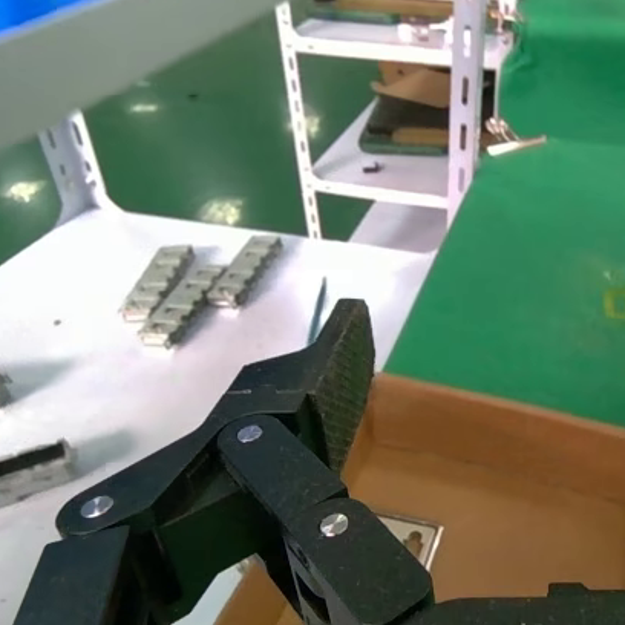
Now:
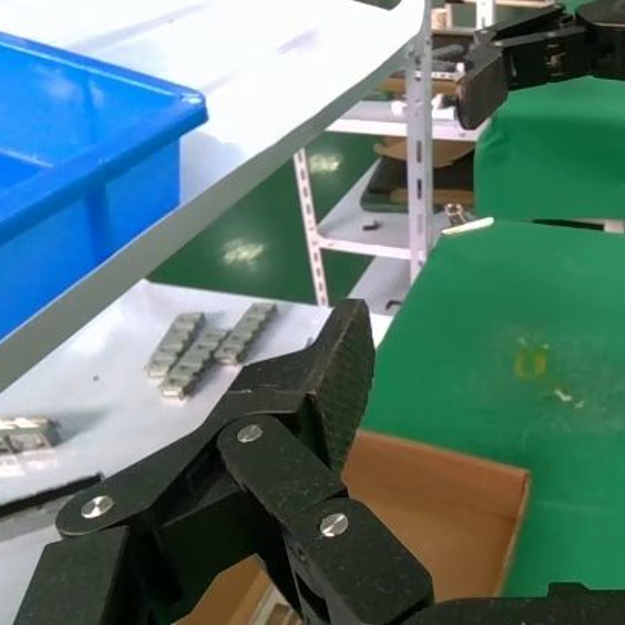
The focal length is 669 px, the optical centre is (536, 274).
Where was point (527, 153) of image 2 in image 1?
[559, 80]
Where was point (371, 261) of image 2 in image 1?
[370, 206]
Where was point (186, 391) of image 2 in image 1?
[173, 338]
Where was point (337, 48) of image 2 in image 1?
out of view
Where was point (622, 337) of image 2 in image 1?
out of view
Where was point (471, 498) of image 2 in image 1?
[587, 478]
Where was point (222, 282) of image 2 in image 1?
hidden
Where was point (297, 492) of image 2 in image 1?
on the gripper
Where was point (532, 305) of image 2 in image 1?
[612, 234]
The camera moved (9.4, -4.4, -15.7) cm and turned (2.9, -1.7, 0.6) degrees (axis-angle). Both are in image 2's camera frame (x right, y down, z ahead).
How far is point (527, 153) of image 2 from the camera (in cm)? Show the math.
Same point in image 1: (559, 80)
Lens distortion: small
With the camera's turn undone = (559, 80) rotated by (-2.9, 1.7, -0.6) degrees = (577, 116)
Parallax in x = 577 - 527 = 50 px
Pixels from centre = 577 - 536 = 41 px
Depth = (focal length * move right - pixels from centre * move ahead) / parallax = (669 * 9.4 - 41 * (-15.7)) / 50 = (6288.6 - (-643.7)) / 50 = 6932.3 / 50 = 138.6 cm
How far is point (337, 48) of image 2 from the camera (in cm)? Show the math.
Same point in image 1: out of view, so can't triangulate
Depth by eye ≈ 61.9 cm
